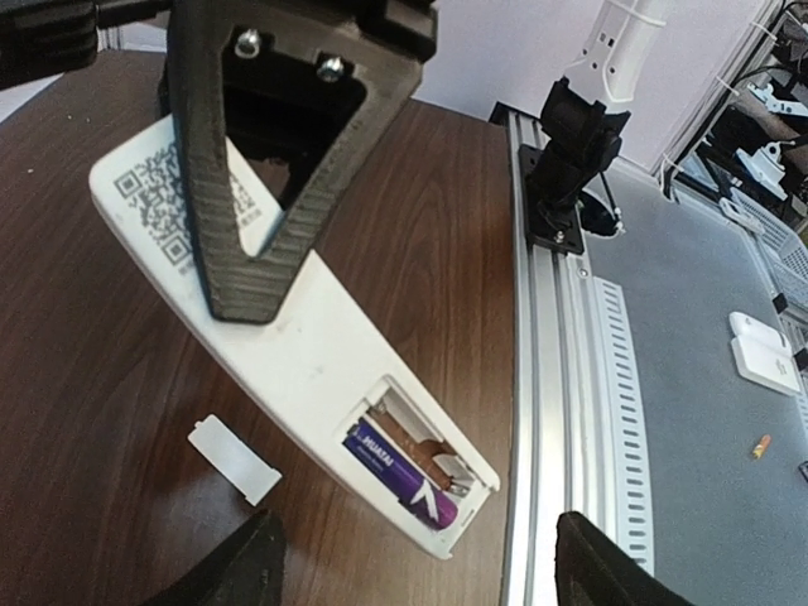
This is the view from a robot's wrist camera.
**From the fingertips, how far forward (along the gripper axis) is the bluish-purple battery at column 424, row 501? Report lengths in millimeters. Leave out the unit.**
19

